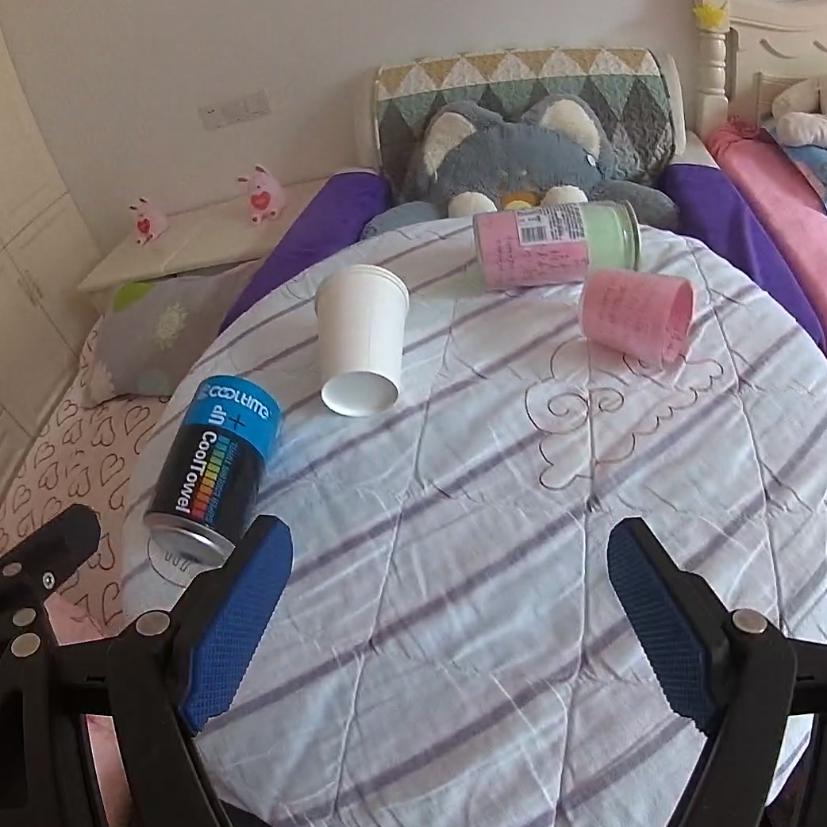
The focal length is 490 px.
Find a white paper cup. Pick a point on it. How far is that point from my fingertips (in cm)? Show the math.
Where the fingertips would meet: at (451, 532), depth ≈ 12.9 cm
White paper cup: at (361, 302), depth ≈ 33.4 cm
Ahead = object depth - fingertip depth = 33.4 - 12.9 = 20.5 cm
Right of the fingertips ≈ -6.1 cm
Down from the fingertips ≈ -10.2 cm
Total distance = √(ahead² + right² + down²) = √(20.5² + (-6.1)² + (-10.2)²) = 23.7 cm
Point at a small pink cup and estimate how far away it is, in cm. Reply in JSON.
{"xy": [635, 313], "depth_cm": 30.4}
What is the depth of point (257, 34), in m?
1.008
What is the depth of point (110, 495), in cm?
90.5
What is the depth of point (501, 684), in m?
0.208
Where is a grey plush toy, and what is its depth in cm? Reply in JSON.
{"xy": [476, 163], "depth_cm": 89.0}
